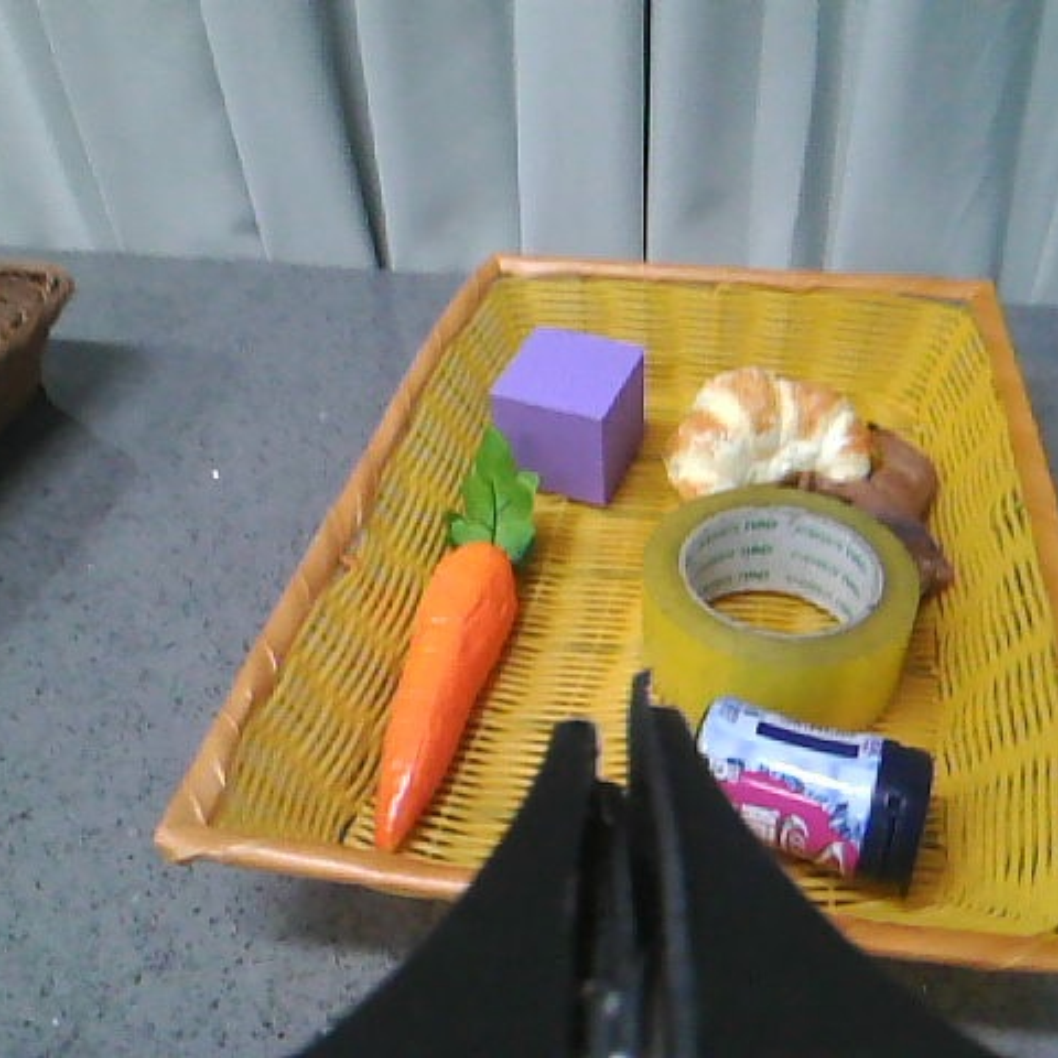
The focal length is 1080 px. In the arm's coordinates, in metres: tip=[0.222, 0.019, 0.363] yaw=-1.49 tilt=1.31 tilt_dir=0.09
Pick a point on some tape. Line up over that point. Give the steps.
Tape: pixel (779, 598)
Where the gripper would land: below the image
Gap right in the image ≈ 0.066 m
Gap up in the image ≈ 0.302 m
Image right, in the arm's axes = (cos(yaw), sin(yaw)) = (cos(-1.49), sin(-1.49)) = (0.081, -0.997)
Image up, in the arm's axes = (-sin(yaw), cos(yaw)) = (0.997, 0.081)
Move = gap right × image right + gap up × image up = 0.066 × (0.081, -0.997) + 0.302 × (0.997, 0.081) = (0.306, -0.041) m
New position = tip + move = (0.222, 0.019) + (0.306, -0.041) = (0.528, -0.022) m
Length of the move = √(0.306² + (-0.041)²) = 0.309 m
Lined up already (within 0.02 m)? 0.309 ≥ 0.02, so no
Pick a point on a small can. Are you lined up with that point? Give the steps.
Small can: pixel (814, 790)
Where the gripper would land: below the image
Gap right in the image ≈ 0.057 m
Gap up in the image ≈ 0.160 m
Image right, in the arm's axes = (cos(yaw), sin(yaw)) = (cos(-1.49), sin(-1.49)) = (0.081, -0.997)
Image up, in the arm's axes = (-sin(yaw), cos(yaw)) = (0.997, 0.081)
Move = gap right × image right + gap up × image up = 0.057 × (0.081, -0.997) + 0.160 × (0.997, 0.081) = (0.164, -0.044) m
New position = tip + move = (0.222, 0.019) + (0.164, -0.044) = (0.386, -0.025) m
Length of the move = √(0.164² + (-0.044)²) = 0.170 m
Lined up (within 0.02 m)? 0.170 ≥ 0.02, so no
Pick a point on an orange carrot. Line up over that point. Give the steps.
Orange carrot: pixel (444, 668)
Where the gripper would land: below the image
Gap right in the image ≈ -0.075 m
Gap up in the image ≈ 0.229 m
Image right, in the arm's axes = (cos(yaw), sin(yaw)) = (cos(-1.49), sin(-1.49)) = (0.081, -0.997)
Image up, in the arm's axes = (-sin(yaw), cos(yaw)) = (0.997, 0.081)
Move = gap right × image right + gap up × image up = -0.075 × (0.081, -0.997) + 0.229 × (0.997, 0.081) = (0.222, 0.093) m
New position = tip + move = (0.222, 0.019) + (0.222, 0.093) = (0.444, 0.112) m
Length of the move = √(0.222² + 0.093²) = 0.241 m
Lined up already (within 0.02 m)? 0.241 ≥ 0.02, so no
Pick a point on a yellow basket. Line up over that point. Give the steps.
Yellow basket: pixel (322, 578)
Where the gripper would land: below the image
Gap right in the image ≈ -0.125 m
Gap up in the image ≈ 0.258 m
Image right, in the arm's axes = (cos(yaw), sin(yaw)) = (cos(-1.49), sin(-1.49)) = (0.081, -0.997)
Image up, in the arm's axes = (-sin(yaw), cos(yaw)) = (0.997, 0.081)
Move = gap right × image right + gap up × image up = -0.125 × (0.081, -0.997) + 0.258 × (0.997, 0.081) = (0.247, 0.146) m
New position = tip + move = (0.222, 0.019) + (0.247, 0.146) = (0.469, 0.165) m
Length of the move = √(0.247² + 0.146²) = 0.287 m
Lined up already (within 0.02 m)? 0.287 ≥ 0.02, so no
